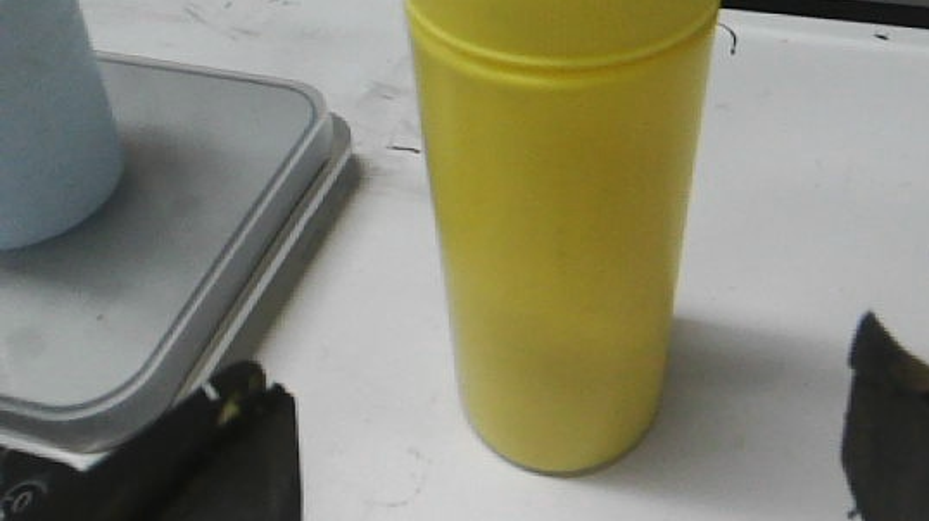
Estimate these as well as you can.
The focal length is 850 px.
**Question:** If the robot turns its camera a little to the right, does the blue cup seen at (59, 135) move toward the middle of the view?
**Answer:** no

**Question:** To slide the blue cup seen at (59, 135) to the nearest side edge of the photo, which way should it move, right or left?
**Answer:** left

